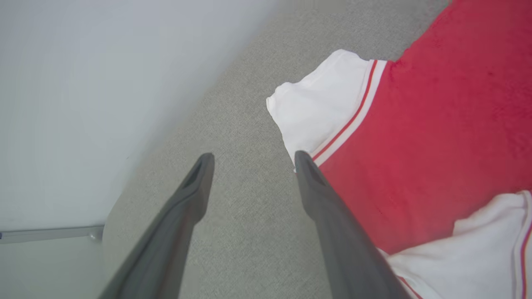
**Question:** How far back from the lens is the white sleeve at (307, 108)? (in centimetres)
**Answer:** 26.7 cm

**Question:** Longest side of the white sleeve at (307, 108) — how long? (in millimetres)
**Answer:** 129 mm

